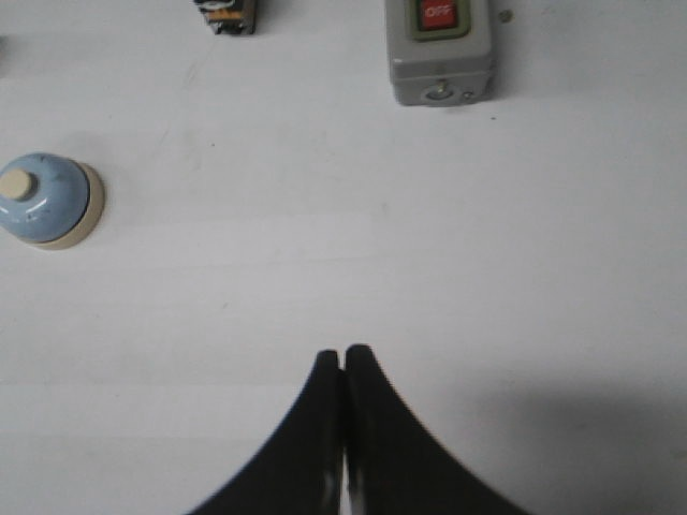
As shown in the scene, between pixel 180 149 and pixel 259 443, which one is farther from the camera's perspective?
pixel 180 149

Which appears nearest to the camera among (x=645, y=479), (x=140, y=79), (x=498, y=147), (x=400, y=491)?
(x=400, y=491)

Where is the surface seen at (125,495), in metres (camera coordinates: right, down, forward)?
(-0.123, 0.143, 0.304)

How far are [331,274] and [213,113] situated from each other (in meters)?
0.141

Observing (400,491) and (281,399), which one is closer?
(400,491)

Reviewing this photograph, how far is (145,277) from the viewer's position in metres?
0.337

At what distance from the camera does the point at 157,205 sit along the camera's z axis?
13.73 inches

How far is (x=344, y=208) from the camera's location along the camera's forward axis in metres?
0.330

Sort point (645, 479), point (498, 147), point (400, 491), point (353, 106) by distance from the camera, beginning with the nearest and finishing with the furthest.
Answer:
point (400, 491), point (645, 479), point (498, 147), point (353, 106)

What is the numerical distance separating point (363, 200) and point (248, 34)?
0.150m

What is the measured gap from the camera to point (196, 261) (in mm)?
335

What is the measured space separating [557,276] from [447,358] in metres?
0.078

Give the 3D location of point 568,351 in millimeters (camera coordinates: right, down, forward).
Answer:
(124, 58, 289)

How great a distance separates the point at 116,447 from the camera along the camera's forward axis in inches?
12.26

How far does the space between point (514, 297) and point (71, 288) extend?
0.274 metres

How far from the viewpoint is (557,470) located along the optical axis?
27.6cm

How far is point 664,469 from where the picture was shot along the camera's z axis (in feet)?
0.882

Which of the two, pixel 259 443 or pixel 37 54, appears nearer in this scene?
pixel 259 443

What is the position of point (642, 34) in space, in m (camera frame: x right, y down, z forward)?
(0.188, -0.131, 0.332)

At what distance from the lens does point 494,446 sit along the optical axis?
283 millimetres

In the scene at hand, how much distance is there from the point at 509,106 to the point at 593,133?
2.02 inches

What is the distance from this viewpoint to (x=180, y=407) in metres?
0.313

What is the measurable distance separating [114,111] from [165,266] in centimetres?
12.2
